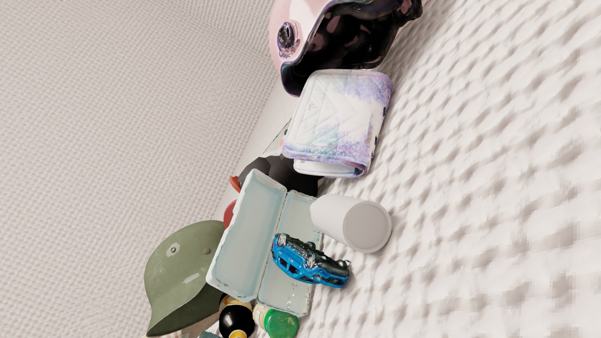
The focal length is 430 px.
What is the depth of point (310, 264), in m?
0.483
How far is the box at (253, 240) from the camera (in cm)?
59.2
